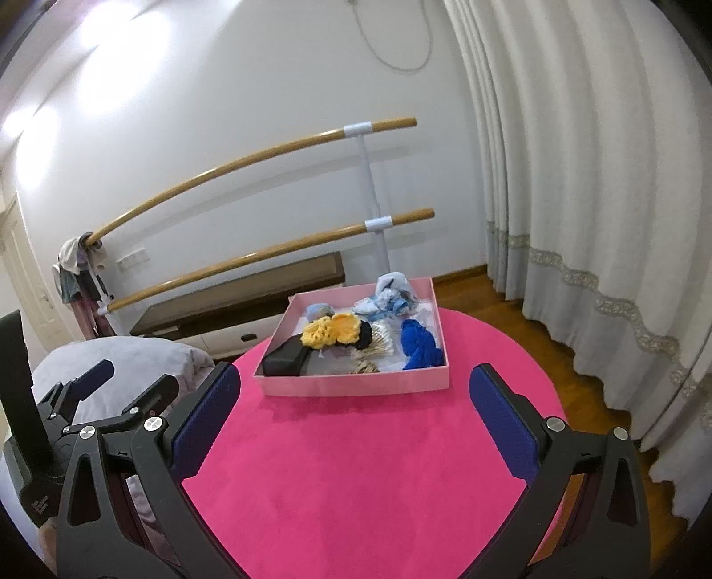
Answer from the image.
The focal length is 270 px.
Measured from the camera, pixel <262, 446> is 31.2 cm away.
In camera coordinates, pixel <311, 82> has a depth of 115.1 cm.
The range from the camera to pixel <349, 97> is 121.7 cm.
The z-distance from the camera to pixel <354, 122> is 129.0 cm.
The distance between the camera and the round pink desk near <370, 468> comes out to 26.5 cm.
